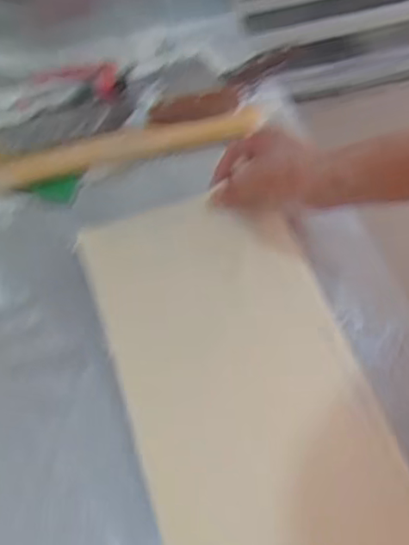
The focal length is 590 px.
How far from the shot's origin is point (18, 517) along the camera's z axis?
1.561 ft

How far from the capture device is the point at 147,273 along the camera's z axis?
1.996ft

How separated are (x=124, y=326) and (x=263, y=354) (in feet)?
0.46

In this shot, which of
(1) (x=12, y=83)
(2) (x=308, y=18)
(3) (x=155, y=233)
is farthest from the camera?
(2) (x=308, y=18)

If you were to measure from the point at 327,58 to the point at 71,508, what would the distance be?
212.1 cm

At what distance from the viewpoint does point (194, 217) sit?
64.8 cm

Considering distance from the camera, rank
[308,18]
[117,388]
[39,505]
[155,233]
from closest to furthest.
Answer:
[39,505]
[117,388]
[155,233]
[308,18]

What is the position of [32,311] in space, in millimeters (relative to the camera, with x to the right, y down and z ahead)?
(-172, 39, 593)

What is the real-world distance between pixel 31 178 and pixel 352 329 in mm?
399

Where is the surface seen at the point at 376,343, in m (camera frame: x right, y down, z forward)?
(0.170, 0.070, 0.577)

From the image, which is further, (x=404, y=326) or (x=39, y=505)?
(x=404, y=326)

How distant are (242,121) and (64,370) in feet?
1.27

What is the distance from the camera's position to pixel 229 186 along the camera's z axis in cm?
64.2

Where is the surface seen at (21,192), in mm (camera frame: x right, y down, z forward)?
(-207, -90, 682)

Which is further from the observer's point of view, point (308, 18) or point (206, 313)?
point (308, 18)

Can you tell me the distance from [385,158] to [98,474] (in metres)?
0.37

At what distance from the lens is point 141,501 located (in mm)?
507

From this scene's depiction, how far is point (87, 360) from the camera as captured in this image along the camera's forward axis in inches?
22.16

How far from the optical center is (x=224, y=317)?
589 millimetres

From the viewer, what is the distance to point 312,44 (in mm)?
2186

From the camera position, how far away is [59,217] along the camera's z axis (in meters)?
0.68

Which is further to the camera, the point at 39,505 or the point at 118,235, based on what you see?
the point at 118,235

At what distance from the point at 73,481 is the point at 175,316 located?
0.18 m
